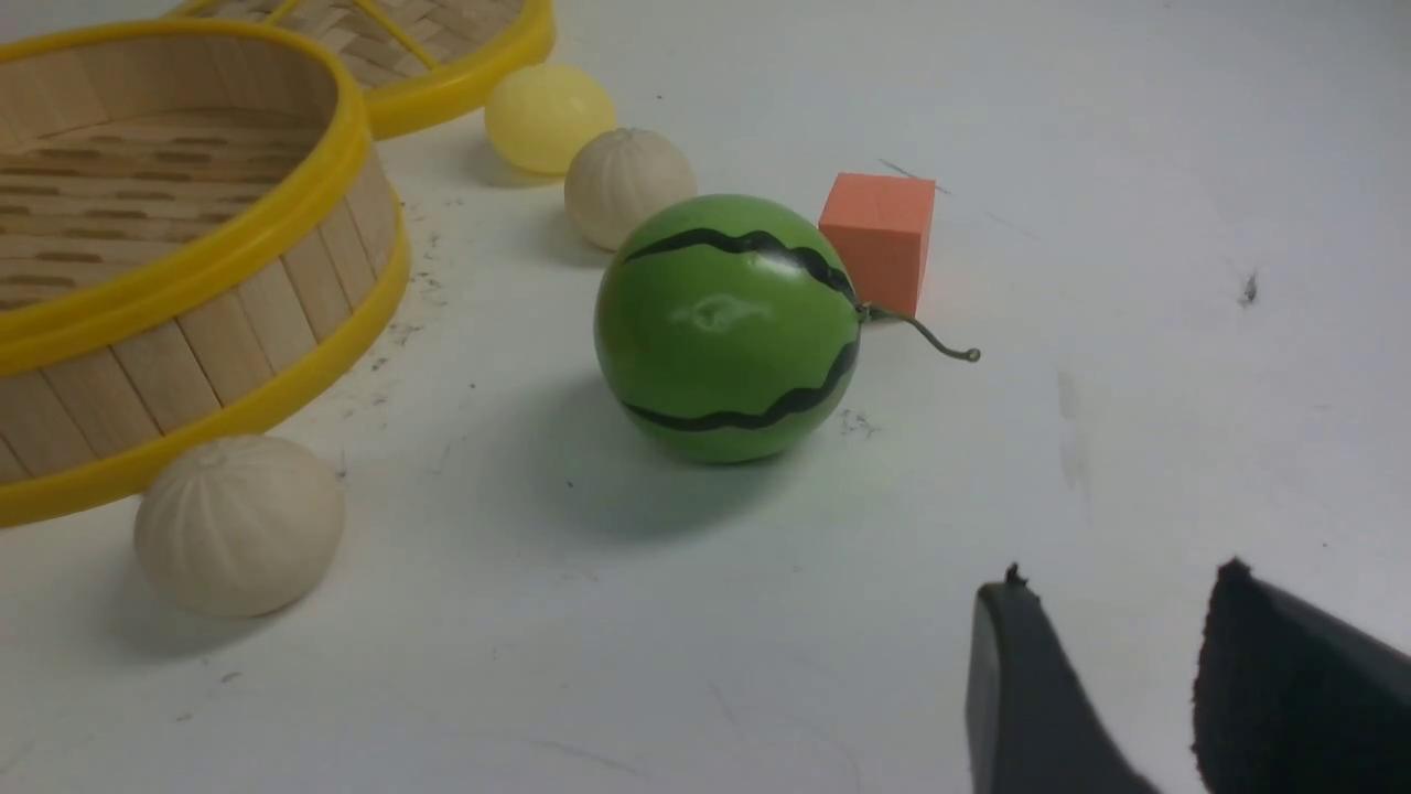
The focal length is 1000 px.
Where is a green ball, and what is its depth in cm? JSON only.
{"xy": [728, 321], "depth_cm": 24.7}
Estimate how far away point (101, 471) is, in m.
0.299
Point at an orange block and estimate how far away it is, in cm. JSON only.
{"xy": [874, 224], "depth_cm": 31.7}
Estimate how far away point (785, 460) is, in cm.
29.7
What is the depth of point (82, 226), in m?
0.373
